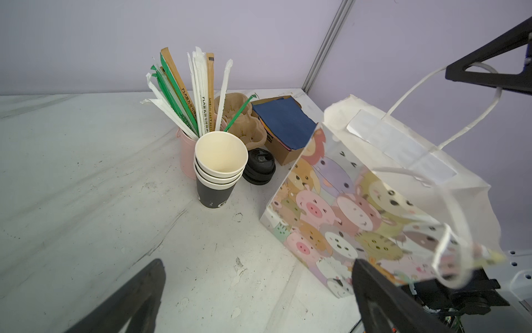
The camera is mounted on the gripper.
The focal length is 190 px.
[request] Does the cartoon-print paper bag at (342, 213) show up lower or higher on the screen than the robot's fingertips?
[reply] Higher
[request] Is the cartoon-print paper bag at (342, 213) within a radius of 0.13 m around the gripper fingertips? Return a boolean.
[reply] False
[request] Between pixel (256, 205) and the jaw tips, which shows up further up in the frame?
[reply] Pixel (256, 205)
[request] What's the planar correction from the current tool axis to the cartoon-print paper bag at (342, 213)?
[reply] Right: 0.114 m; down: 0.088 m
